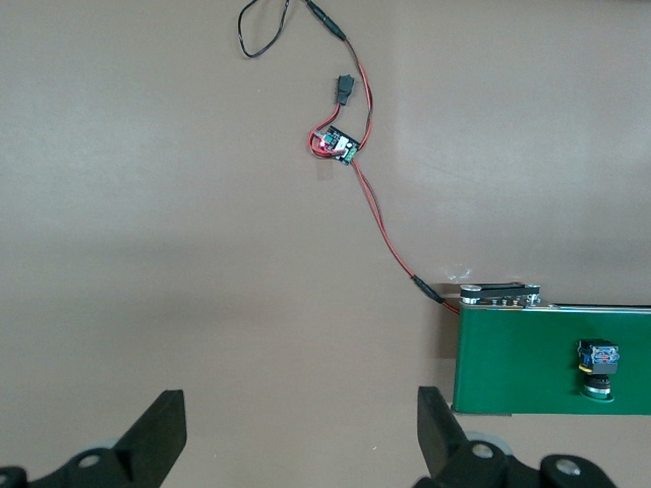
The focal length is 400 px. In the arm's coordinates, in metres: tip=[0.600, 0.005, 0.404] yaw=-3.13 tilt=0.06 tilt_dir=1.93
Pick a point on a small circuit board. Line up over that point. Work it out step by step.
Small circuit board: at (336, 141)
Going straight down, the gripper lands at: (315, 249)
Error right in the picture ≈ 0.033 m
Error up in the picture ≈ 0.152 m
Picture right, in the arm's axes = (cos(yaw), sin(yaw)) = (cos(-3.13), sin(-3.13)) = (-1.000, -0.012)
Picture up, in the arm's axes = (-sin(yaw), cos(yaw)) = (0.012, -1.000)
Move = error right × picture right + error up × picture up = 0.033 × (-1.000, -0.012) + 0.152 × (0.012, -1.000) = (-0.031, -0.152) m
New position = tip + move = (0.600, 0.005) + (-0.031, -0.152) = (0.569, -0.147) m
Distance to move = √((-0.031)² + (-0.152)²) = 0.155 m
Already lined up (within 0.02 m)? 0.155 ≥ 0.02, so no
